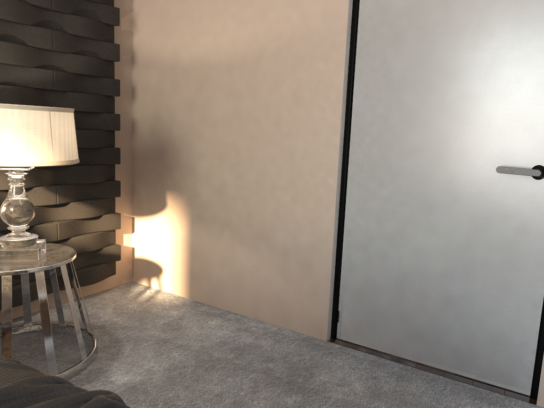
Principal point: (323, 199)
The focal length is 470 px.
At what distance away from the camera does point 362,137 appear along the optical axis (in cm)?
227

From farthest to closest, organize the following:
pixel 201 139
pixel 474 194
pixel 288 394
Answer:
pixel 201 139, pixel 474 194, pixel 288 394

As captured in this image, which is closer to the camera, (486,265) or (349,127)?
(486,265)

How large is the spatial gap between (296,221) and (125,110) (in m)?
1.36

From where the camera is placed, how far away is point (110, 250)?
2.84 m

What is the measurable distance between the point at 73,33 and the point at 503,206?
7.62ft

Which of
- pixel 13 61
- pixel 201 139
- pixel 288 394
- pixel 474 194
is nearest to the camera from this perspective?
pixel 288 394

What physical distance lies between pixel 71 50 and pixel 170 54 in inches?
20.1

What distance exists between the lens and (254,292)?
2.62m

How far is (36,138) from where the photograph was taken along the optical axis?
5.80 ft

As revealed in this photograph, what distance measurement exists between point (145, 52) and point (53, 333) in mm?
1661

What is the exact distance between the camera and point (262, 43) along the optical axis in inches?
95.4

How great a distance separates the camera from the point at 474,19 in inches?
77.4

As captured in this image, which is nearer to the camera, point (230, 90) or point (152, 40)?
point (230, 90)

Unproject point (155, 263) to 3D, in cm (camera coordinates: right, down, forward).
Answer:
(-107, 41, 298)

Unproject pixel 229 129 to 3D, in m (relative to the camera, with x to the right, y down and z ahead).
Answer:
(-0.52, -0.39, 2.58)

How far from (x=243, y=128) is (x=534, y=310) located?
167 centimetres

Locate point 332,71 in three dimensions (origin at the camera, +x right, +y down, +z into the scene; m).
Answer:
(0.05, -0.61, 2.25)

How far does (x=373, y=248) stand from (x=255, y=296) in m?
0.76

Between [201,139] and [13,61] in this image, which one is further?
[201,139]

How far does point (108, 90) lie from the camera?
2.69 metres

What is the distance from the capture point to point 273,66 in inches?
94.6

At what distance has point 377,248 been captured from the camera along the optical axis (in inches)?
90.0
